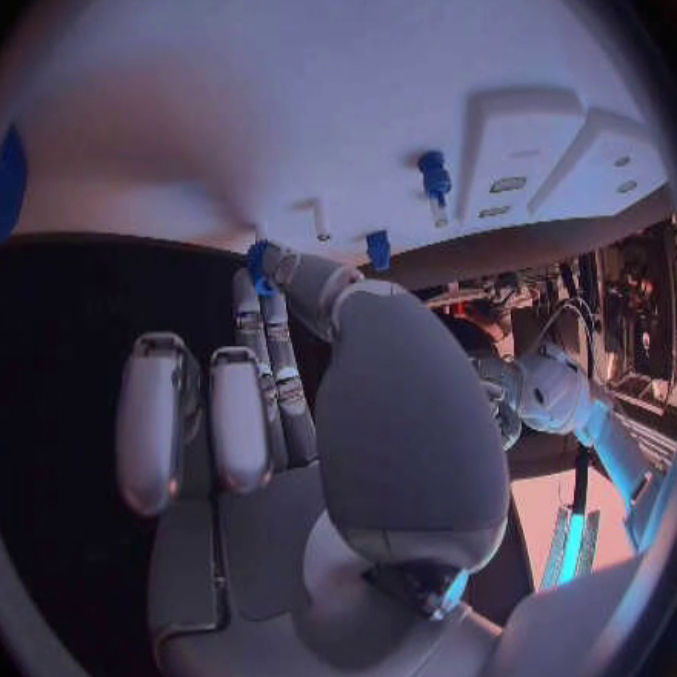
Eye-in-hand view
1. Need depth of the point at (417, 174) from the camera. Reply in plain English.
Depth: 9.8cm.
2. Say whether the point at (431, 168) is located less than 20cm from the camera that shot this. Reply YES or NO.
YES
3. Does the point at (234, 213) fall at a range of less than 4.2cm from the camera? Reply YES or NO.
NO
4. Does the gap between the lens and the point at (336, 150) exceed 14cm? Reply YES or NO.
NO
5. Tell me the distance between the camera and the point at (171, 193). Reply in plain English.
The depth is 6.5cm.
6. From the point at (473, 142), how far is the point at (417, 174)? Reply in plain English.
They're about 3.5cm apart.
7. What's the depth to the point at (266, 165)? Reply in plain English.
Looks like 7.4cm.
